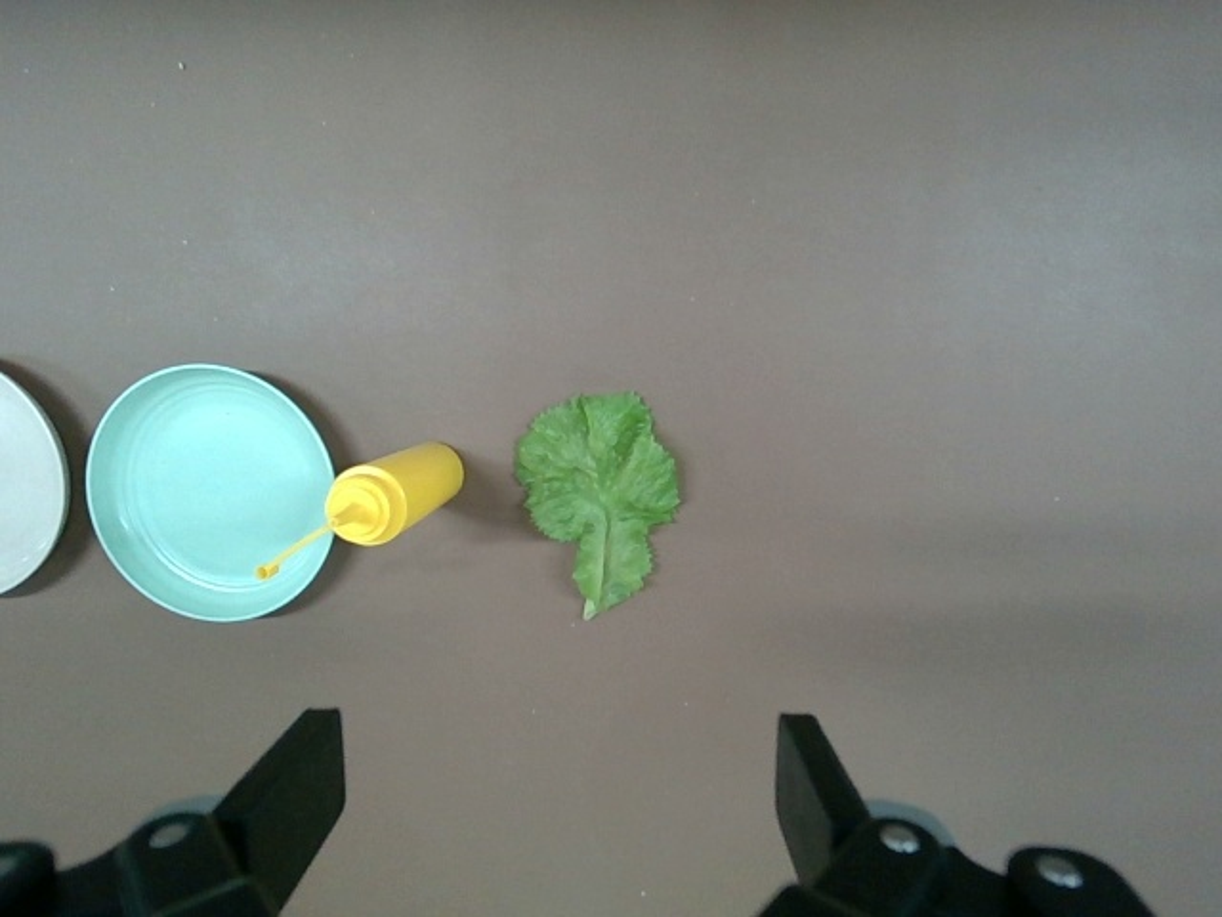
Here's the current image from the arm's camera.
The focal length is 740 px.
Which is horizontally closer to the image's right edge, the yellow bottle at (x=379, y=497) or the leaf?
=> The leaf
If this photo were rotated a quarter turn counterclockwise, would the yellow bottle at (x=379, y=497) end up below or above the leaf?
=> Below
